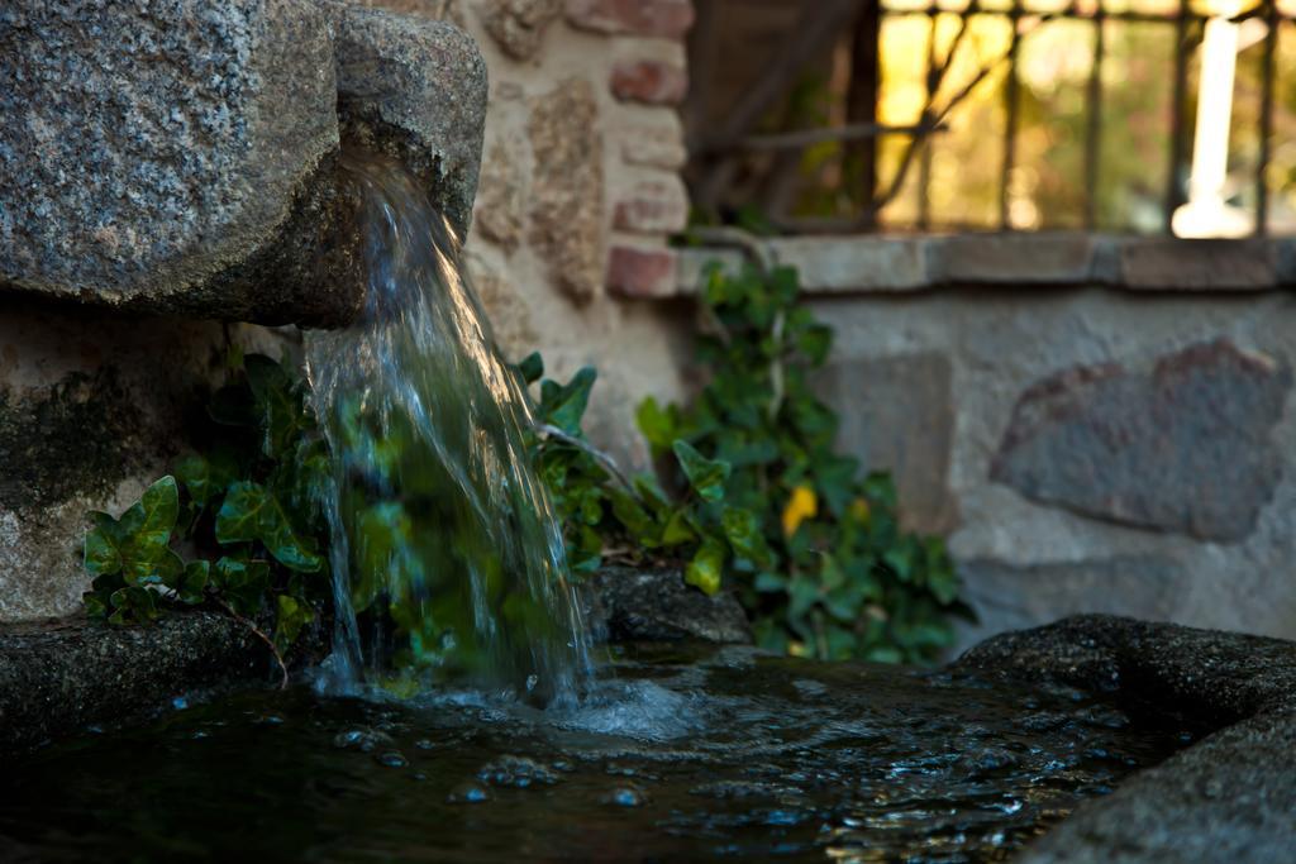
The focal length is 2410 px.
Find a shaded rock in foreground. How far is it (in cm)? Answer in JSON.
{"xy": [658, 607], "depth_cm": 255.5}
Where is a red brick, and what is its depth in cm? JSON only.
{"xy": [649, 82], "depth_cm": 311.2}
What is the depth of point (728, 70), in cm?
403.2
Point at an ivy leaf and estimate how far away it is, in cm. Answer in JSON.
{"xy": [136, 536], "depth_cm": 224.5}
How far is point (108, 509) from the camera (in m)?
2.29
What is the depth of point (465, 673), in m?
2.38
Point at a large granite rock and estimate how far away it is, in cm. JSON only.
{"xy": [1154, 442], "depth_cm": 326.8}
